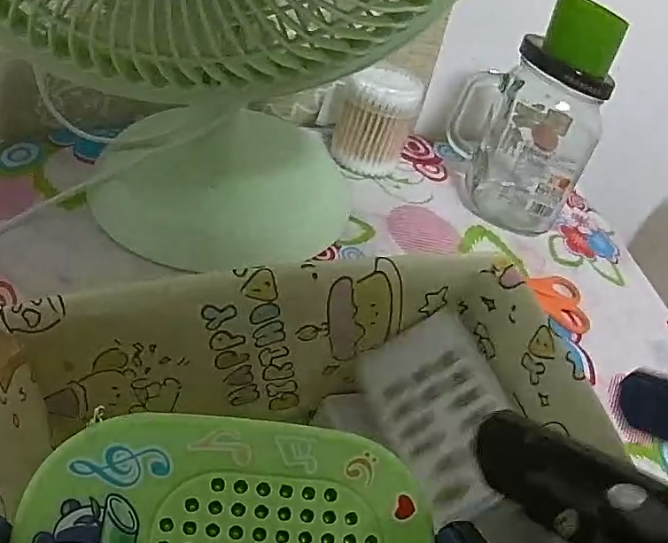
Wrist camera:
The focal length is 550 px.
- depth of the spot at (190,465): 0.10 metres
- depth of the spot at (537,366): 0.20 metres
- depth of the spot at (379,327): 0.21 metres
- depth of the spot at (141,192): 0.32 metres
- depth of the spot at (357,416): 0.22 metres
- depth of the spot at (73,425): 0.18 metres
